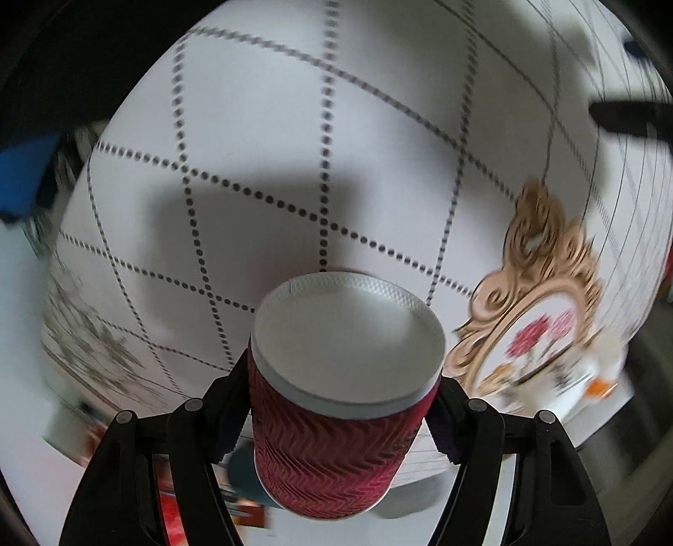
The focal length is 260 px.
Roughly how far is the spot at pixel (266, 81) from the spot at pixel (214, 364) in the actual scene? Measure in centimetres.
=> My estimate is 17.4 centimetres.
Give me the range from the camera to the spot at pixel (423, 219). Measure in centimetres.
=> It's about 12.1 centimetres away.
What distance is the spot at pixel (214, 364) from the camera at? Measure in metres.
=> Its depth is about 0.166 metres.
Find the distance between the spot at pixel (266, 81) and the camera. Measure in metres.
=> Somewhere near 0.073 metres.
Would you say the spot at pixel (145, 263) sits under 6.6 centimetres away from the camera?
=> No.
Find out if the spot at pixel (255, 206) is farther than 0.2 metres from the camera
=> No.
